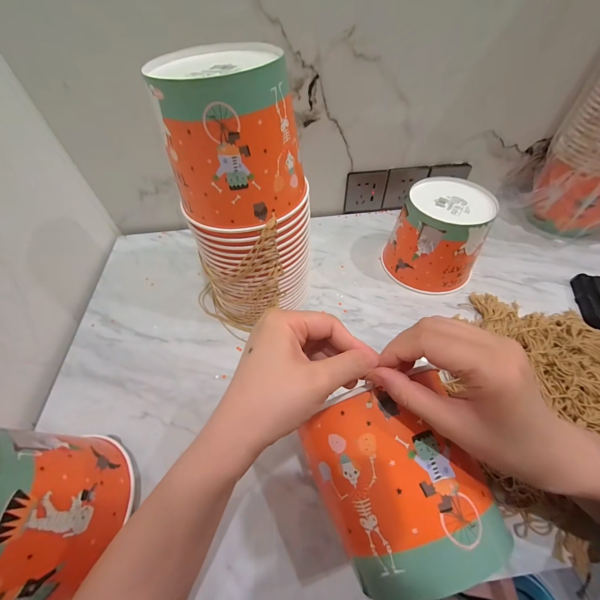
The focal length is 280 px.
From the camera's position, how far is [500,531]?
21.0 cm

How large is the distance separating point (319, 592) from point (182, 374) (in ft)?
0.976

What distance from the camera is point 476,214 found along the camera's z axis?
1.375 ft

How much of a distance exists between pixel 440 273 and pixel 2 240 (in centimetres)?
63.2

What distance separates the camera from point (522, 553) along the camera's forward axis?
28.4 cm

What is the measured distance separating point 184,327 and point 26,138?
1.176 ft

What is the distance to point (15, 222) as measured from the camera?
1.268 ft

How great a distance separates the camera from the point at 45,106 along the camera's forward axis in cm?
43.9

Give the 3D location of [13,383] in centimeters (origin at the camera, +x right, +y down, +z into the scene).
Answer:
(-37.4, 10.9, 36.3)

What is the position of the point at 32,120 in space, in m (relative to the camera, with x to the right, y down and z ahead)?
(-0.405, -0.272, 0.421)

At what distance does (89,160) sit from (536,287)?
2.783 feet

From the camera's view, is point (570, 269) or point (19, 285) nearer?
point (19, 285)

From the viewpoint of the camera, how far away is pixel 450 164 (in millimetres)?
574

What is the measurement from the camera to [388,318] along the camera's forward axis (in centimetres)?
46.1

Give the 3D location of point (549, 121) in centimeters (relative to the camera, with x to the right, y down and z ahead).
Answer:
(47.9, -34.1, 53.3)

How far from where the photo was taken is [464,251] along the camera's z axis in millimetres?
427

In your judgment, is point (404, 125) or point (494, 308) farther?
point (404, 125)

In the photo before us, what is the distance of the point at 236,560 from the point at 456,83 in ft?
2.429

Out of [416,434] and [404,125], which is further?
[404,125]

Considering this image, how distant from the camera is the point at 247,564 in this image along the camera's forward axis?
28.8 centimetres

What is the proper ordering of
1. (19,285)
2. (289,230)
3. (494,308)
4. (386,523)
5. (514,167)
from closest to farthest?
(386,523) → (289,230) → (19,285) → (494,308) → (514,167)

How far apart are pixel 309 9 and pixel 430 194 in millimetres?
310

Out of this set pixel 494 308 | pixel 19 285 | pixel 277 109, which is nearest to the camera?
pixel 277 109
